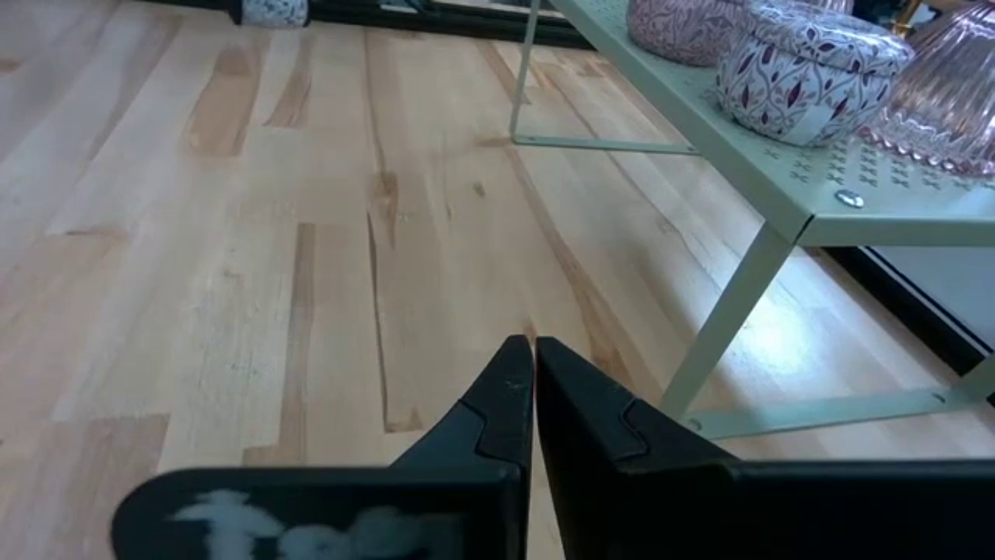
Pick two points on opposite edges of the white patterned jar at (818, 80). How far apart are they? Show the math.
Real span ≈ 5.6 cm
Endpoints: (731, 45), (881, 105)
Span in the image = √((881 - 731)² + (105 - 45)²) = 162 px
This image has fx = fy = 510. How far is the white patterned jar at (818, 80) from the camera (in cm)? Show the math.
Distance = focal length × real span / span in the image = 510 × 5.6 / 162 = 17.6 cm
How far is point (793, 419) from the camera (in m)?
0.27
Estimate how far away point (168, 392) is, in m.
0.22
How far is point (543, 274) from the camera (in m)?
0.32
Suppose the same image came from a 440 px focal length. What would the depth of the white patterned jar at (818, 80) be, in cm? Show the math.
Distance = focal length × real span / span in the image = 440 × 5.6 / 162 = 15.2 cm
